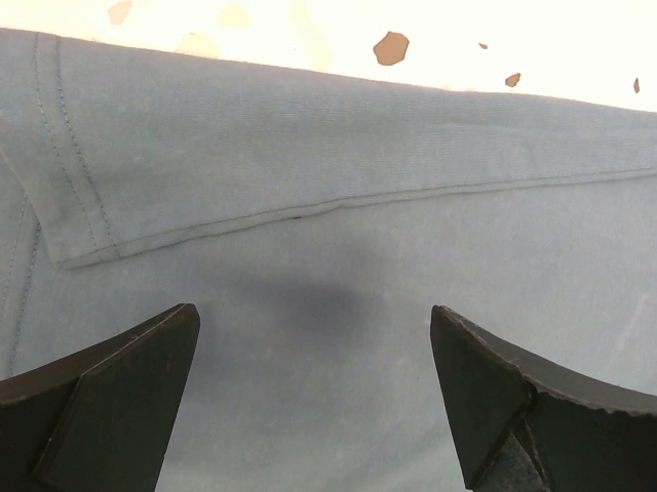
Operator: Which direction and how far sideways to align the fingertips with the shirt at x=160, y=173?
[a] 6.1 centimetres right [b] 6.1 centimetres left
Robot: b
Operator: Along the gripper's forward direction, how far do the fingertips have left to the shirt?
[a] 9.6 centimetres [b] 4.8 centimetres
Robot: b
